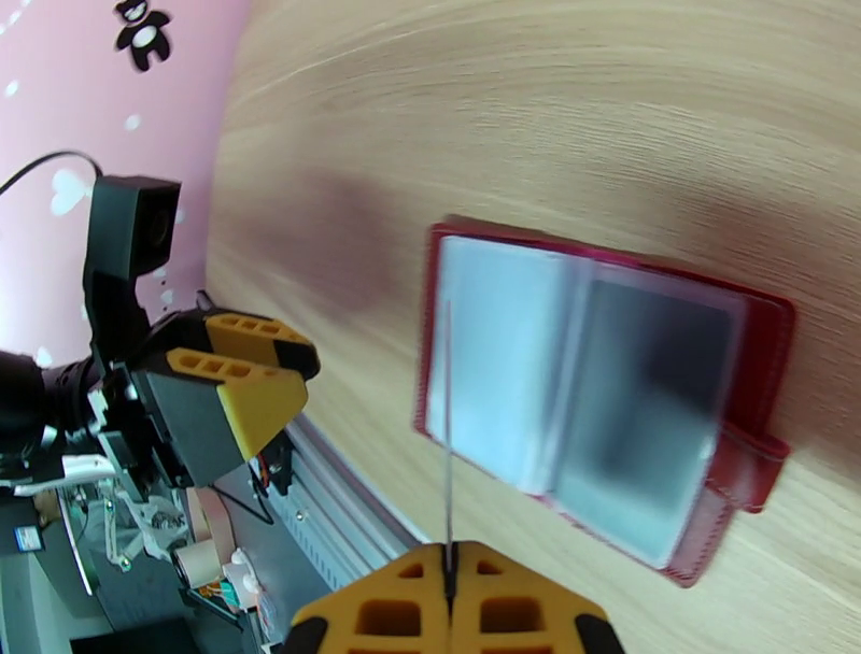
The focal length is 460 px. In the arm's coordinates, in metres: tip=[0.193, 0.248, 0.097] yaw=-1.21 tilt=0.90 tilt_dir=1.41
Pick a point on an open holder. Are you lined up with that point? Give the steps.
Open holder: pixel (603, 410)
Spot straight below the gripper: (621, 469)
Offset right in the image: about -0.009 m
Offset up in the image: about 0.019 m
Image right, in the arm's axes = (cos(yaw), sin(yaw)) = (cos(-1.21), sin(-1.21)) = (0.353, -0.936)
Image up, in the arm's axes = (-sin(yaw), cos(yaw)) = (0.936, 0.353)
Move = offset right * image right + offset up * image up = -0.009 * (0.353, -0.936) + 0.019 * (0.936, 0.353) = (0.015, 0.015) m
Target = tip + move = (0.193, 0.248) + (0.015, 0.015) = (0.208, 0.263) m
Length of the move = sqrt(0.015^2 + 0.015^2) = 0.021 m
Lined up (within 0.02 m)? 0.021 >= 0.02, so no
